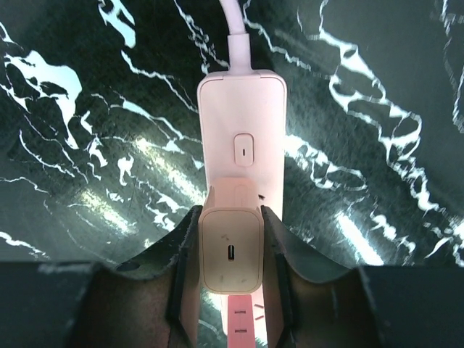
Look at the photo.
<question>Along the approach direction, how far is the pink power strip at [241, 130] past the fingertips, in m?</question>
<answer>About 0.030 meters along the axis.</answer>
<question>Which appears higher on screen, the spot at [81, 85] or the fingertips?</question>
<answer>In the 2D image, the spot at [81, 85] appears higher than the fingertips.</answer>
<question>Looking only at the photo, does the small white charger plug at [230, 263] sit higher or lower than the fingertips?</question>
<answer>In the photo, the small white charger plug at [230, 263] appears lower than the fingertips.</answer>
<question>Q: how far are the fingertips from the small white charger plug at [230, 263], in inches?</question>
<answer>My estimate: 1.2 inches.</answer>
